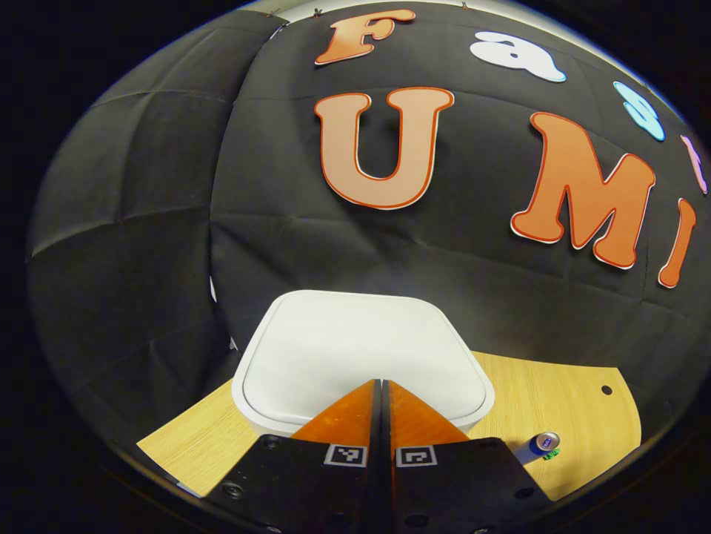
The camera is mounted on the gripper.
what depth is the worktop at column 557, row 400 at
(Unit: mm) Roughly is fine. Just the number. 353
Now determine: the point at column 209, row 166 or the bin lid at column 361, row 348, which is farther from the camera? point at column 209, row 166
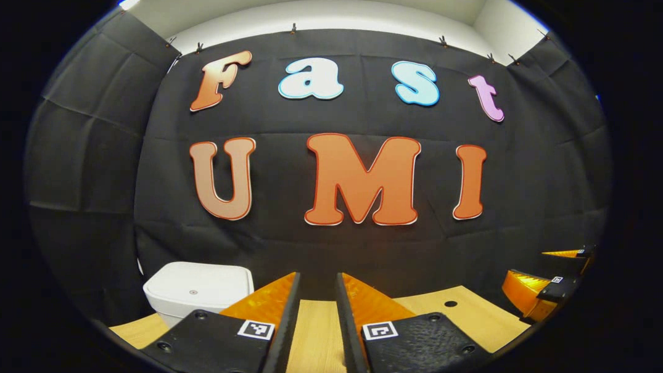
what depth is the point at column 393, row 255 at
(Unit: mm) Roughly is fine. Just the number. 630
